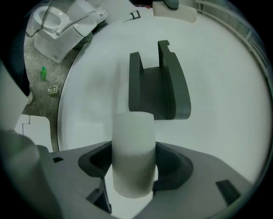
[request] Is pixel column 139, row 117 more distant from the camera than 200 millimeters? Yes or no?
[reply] no
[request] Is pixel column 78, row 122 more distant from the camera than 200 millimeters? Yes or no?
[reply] yes
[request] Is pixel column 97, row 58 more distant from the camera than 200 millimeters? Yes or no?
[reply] yes
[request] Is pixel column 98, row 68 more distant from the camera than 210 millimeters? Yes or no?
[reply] yes
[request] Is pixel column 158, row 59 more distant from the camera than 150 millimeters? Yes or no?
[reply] yes
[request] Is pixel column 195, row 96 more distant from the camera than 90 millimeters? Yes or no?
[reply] yes
